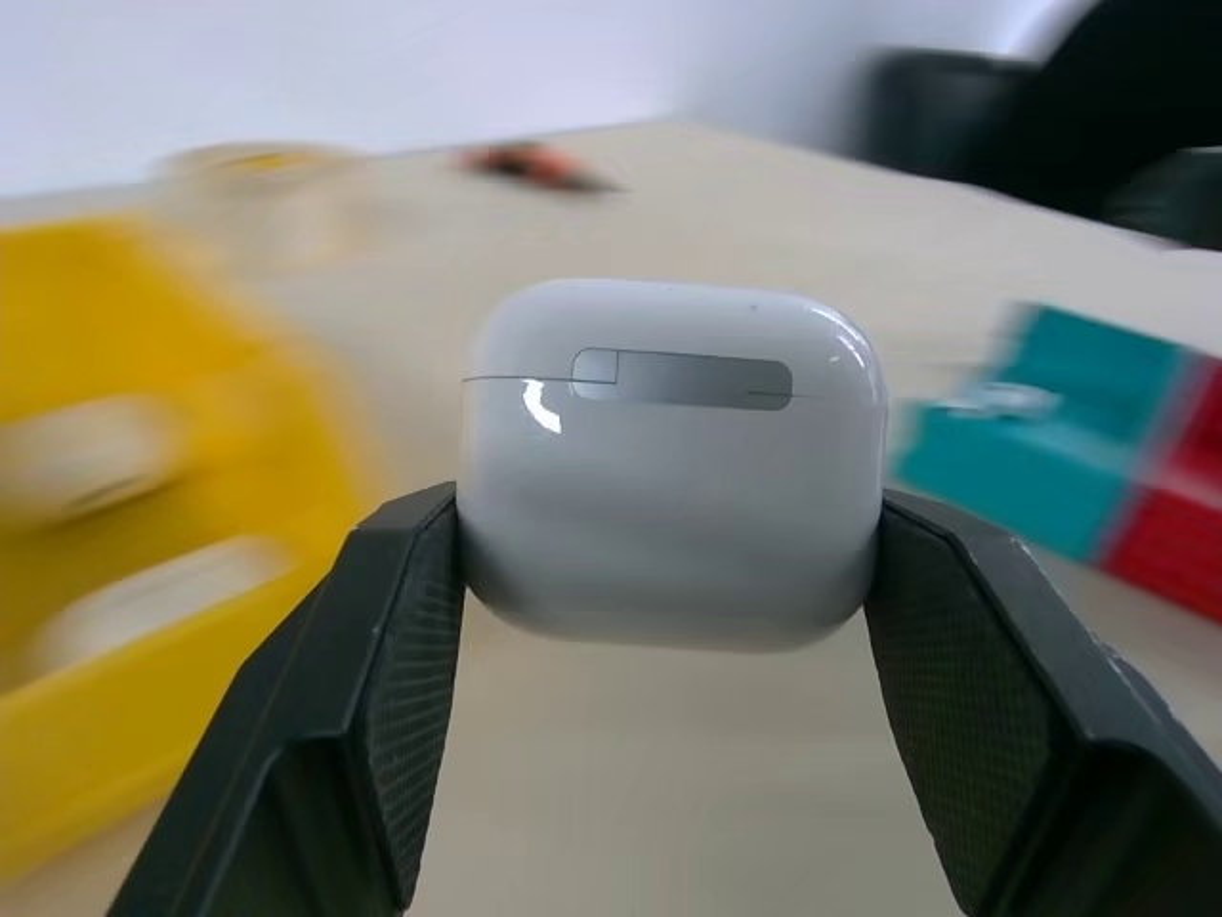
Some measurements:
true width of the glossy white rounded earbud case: 4.9 centimeters
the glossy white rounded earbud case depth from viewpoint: 8.6 centimeters
